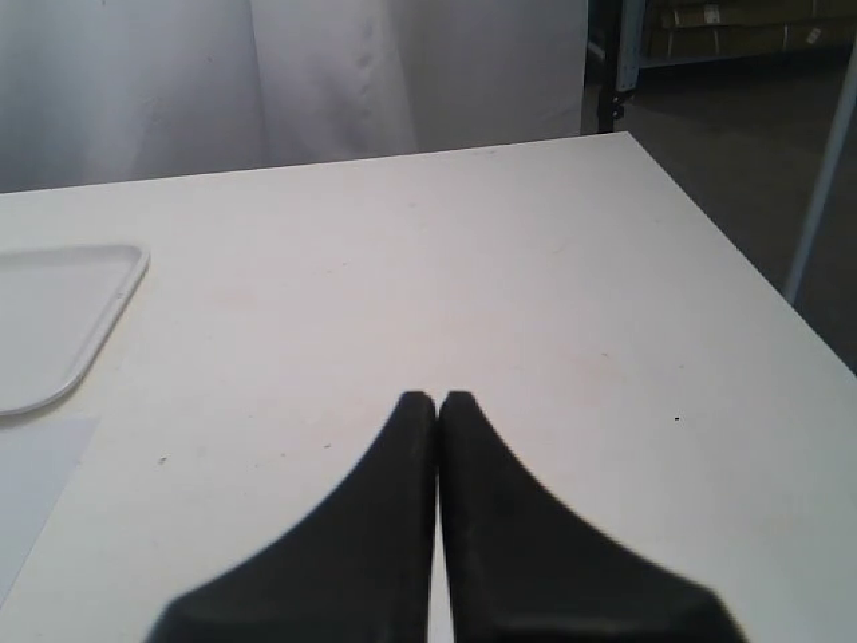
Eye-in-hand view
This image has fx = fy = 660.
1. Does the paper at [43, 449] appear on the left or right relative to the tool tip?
Left.
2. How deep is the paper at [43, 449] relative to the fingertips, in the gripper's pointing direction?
21.5cm.
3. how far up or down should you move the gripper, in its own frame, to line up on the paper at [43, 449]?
Down: 13.5cm.
